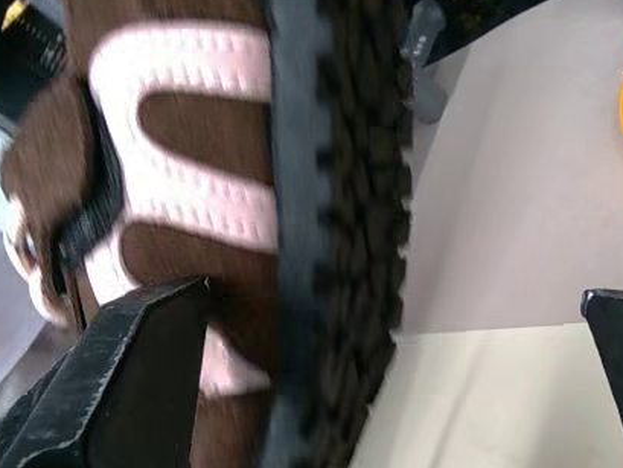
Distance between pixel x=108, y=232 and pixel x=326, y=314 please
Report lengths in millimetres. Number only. 45
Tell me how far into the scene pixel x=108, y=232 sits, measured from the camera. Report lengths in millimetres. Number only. 118
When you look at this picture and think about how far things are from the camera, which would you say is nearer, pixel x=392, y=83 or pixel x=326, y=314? pixel x=326, y=314
